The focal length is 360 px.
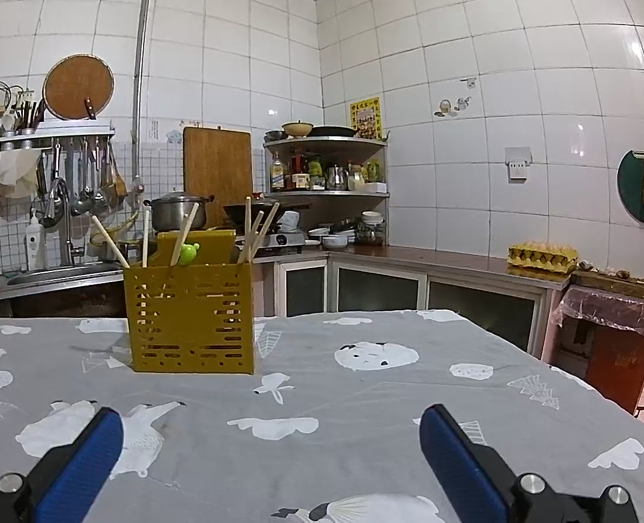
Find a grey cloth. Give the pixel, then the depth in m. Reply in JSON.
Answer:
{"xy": [386, 386], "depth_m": 0.372}

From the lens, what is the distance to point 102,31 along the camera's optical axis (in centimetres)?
136.1

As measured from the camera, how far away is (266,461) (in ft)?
0.79

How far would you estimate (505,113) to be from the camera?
5.183ft

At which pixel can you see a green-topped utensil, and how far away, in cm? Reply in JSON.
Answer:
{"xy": [187, 252], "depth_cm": 37.6}

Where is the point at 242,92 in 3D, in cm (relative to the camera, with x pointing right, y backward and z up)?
(-44.8, -200.9, 104.8)

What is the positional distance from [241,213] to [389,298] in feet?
2.58

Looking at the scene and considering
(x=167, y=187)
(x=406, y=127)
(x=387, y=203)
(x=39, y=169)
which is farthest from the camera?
(x=387, y=203)

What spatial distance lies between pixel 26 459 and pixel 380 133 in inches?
90.21

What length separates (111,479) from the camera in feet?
0.62

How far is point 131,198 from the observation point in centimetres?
156.5

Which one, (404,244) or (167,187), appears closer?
(167,187)

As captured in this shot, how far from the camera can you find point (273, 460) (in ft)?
0.79

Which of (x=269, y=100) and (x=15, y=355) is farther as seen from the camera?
(x=269, y=100)

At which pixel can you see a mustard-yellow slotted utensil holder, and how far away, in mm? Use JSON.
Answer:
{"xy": [189, 319], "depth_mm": 387}

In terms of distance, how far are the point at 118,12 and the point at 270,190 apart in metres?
1.45

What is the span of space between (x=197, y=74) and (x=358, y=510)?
84.52 inches

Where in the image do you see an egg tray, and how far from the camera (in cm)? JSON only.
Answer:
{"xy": [541, 257], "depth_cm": 130.2}

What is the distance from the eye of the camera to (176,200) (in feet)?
4.55

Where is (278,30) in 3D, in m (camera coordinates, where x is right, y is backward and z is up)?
(-0.239, -2.155, 1.631)

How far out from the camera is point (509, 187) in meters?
1.63
